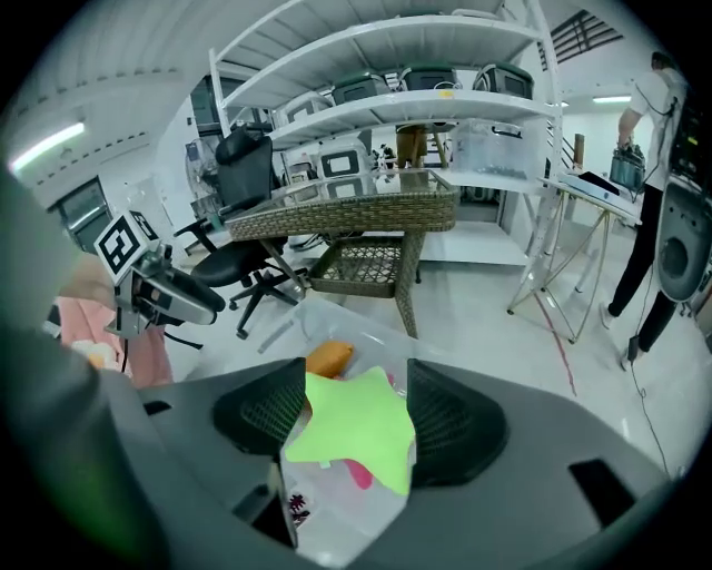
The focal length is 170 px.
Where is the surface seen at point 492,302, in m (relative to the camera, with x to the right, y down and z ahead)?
(0.781, 0.119, 0.821)

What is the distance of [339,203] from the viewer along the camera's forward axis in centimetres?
28.7

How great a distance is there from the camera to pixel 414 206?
9.86 inches

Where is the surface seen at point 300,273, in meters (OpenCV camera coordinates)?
(-0.428, -0.064, 1.241)

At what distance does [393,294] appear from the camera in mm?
570

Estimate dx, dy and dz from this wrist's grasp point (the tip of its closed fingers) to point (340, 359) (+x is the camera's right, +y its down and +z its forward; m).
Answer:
(-0.057, 0.251, 0.520)

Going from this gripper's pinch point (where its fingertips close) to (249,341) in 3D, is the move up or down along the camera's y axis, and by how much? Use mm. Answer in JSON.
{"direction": "down", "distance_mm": 294}

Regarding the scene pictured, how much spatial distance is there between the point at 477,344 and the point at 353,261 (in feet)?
2.328

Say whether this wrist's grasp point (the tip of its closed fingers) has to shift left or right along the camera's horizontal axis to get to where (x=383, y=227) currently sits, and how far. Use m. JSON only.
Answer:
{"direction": "right", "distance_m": 0.053}

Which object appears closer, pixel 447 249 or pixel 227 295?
pixel 447 249

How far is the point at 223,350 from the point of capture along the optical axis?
0.819 meters

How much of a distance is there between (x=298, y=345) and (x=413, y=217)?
80.7 cm

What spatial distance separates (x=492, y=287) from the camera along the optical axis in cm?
90.0

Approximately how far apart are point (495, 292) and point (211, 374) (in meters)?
1.719

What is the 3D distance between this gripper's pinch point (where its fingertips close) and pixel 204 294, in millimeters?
275

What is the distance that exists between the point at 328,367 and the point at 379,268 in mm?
442

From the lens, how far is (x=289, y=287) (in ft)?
4.033

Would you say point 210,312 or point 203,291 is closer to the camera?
point 210,312

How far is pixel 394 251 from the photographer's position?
2.527ft

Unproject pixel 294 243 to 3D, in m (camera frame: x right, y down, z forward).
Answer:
(-0.489, -0.298, 1.244)

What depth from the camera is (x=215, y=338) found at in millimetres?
895

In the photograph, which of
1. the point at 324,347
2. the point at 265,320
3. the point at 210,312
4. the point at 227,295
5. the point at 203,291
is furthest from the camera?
the point at 227,295

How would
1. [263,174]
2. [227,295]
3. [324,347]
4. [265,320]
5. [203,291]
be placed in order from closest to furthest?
[203,291] → [324,347] → [263,174] → [265,320] → [227,295]

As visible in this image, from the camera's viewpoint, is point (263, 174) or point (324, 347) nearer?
point (324, 347)

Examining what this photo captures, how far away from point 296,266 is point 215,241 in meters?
2.049

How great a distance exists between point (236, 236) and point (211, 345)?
899 mm

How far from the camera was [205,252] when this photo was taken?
2172 mm
